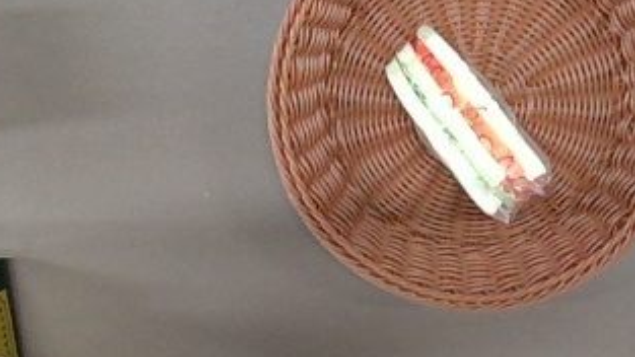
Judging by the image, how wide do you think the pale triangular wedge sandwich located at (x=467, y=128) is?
2.0 inches
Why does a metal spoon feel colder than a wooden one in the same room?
Metal conducts heat away from your hand faster than wood does.
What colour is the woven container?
Reddish brown
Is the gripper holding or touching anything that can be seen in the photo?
No, nothing can be seen held or touched by the gripper.
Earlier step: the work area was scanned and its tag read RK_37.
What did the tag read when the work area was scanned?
RK_37
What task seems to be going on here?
Placing a sandwich in a basket or picking it up from there
